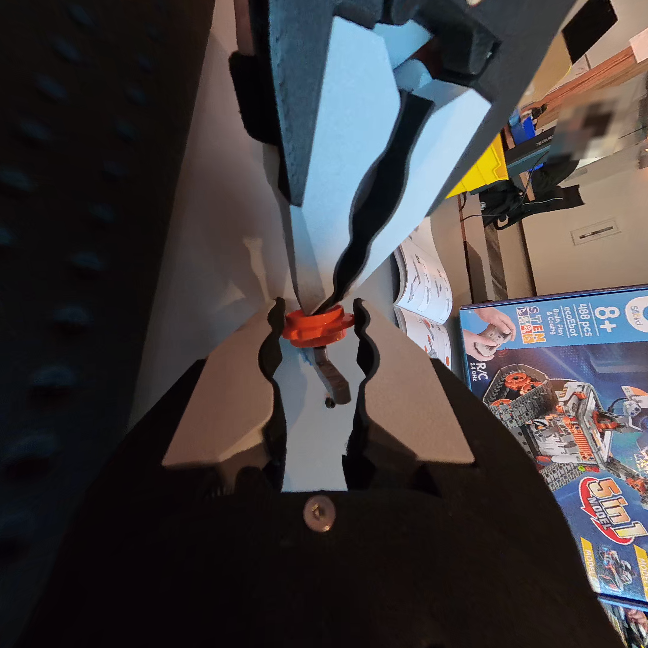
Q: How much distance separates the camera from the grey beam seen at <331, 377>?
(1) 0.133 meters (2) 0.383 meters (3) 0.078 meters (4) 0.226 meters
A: 1
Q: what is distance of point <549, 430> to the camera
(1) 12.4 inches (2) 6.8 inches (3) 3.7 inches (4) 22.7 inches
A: 1
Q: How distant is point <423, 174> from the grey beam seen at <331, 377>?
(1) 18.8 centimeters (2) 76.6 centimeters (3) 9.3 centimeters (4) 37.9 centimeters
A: 3
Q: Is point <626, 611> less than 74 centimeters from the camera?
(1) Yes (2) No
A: 2
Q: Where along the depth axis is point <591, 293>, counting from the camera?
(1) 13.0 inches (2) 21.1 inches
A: 1
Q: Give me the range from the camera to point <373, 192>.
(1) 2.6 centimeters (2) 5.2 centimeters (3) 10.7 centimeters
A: 3
